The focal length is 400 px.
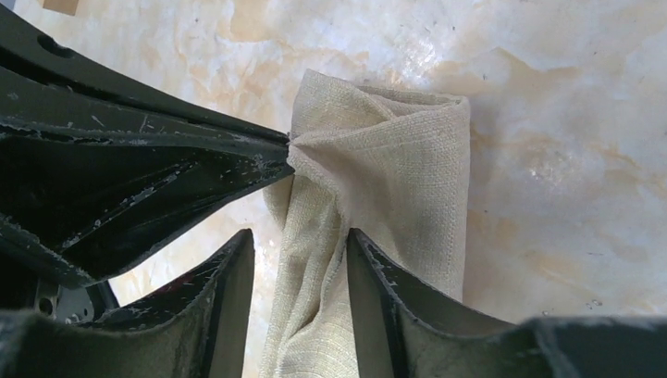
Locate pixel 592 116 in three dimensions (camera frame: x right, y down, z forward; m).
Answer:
(0.084, -0.024, 0.134)

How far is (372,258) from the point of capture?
11.3 centimetres

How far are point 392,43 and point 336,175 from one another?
6.9cm

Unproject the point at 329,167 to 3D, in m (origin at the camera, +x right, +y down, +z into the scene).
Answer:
(-0.002, -0.008, 0.141)

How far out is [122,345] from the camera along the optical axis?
4.1 cm

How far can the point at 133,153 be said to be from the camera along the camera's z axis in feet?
0.371

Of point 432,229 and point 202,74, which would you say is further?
point 202,74

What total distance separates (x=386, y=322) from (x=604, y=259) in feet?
0.322

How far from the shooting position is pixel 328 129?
0.477ft

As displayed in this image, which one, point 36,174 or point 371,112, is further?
point 371,112

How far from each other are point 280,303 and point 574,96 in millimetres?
140

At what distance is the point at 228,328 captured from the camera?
0.302 ft

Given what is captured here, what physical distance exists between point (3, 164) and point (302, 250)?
10.4 cm

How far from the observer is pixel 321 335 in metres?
0.179

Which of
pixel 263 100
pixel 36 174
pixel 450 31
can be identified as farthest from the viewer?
pixel 263 100

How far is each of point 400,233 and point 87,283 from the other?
109 mm

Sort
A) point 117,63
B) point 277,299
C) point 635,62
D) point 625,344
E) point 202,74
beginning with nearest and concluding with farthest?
point 625,344 < point 635,62 < point 277,299 < point 202,74 < point 117,63

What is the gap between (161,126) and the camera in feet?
0.366

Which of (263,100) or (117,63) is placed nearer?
(263,100)

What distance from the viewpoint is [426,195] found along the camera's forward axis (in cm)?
13.8

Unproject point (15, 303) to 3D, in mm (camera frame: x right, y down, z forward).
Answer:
(-95, 34, 114)

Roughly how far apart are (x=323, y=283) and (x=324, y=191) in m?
0.043

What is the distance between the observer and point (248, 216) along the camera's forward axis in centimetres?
22.5
